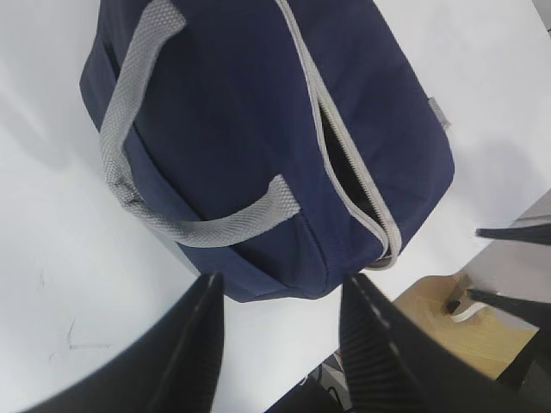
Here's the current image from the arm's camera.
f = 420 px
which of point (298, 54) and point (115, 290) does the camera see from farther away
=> point (115, 290)
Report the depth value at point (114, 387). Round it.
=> 7cm
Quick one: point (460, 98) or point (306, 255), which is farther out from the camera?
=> point (460, 98)
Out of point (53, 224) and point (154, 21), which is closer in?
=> point (154, 21)
